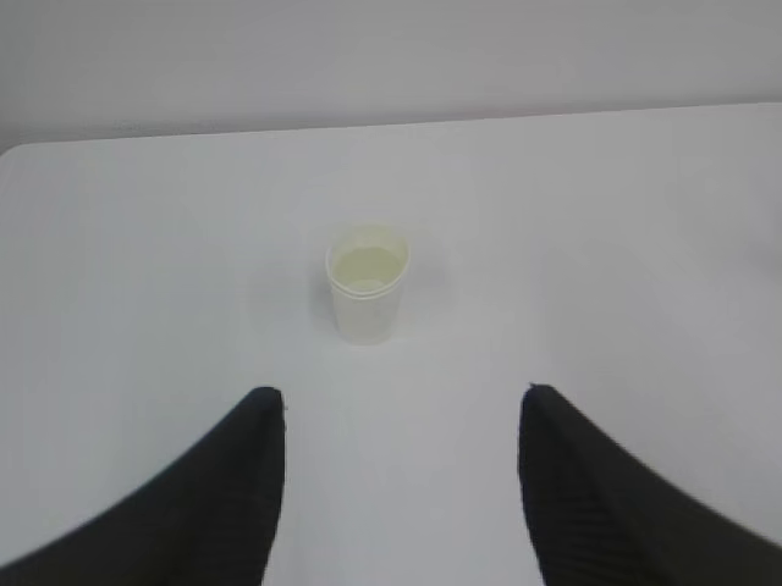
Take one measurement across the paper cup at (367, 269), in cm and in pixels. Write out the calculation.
Actual span ≈ 10.1 cm
Endpoints: (367, 226), (367, 343)
Apparent span = 343 − 226 = 117 px
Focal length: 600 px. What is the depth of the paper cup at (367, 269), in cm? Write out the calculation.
Distance = focal length × actual span / apparent span = 600 × 10.1 / 117 = 51.8 cm
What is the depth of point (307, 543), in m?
0.419
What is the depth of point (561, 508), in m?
0.096
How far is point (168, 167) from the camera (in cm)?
66.6
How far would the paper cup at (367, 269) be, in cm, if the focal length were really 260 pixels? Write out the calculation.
Distance = focal length × actual span / apparent span = 260 × 10.1 / 117 = 22.4 cm
